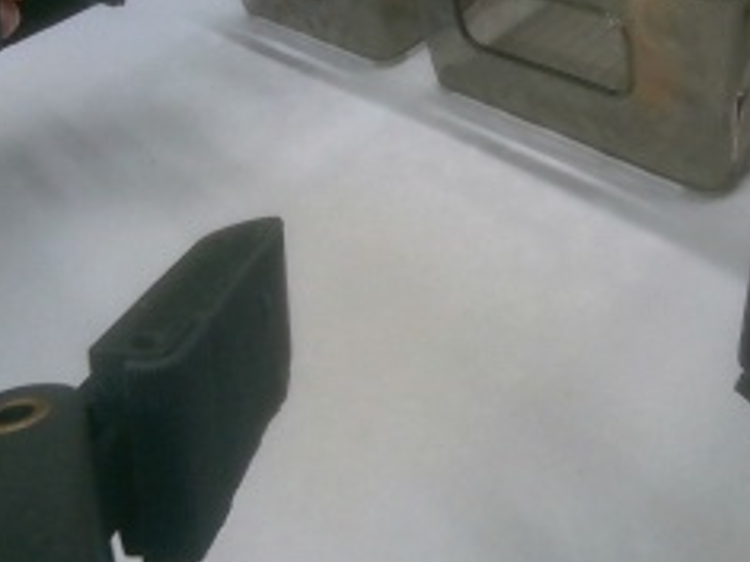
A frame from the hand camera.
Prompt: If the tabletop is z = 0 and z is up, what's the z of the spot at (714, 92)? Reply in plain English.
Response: Its height is 45 millimetres.

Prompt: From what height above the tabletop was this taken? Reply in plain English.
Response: The camera is at 172 millimetres.

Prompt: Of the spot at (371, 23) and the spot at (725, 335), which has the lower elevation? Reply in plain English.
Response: The spot at (725, 335) is lower.

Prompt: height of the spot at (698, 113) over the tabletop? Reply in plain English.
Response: It's 36 millimetres up.

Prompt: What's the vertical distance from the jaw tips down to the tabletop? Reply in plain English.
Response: The drop is 91 millimetres.

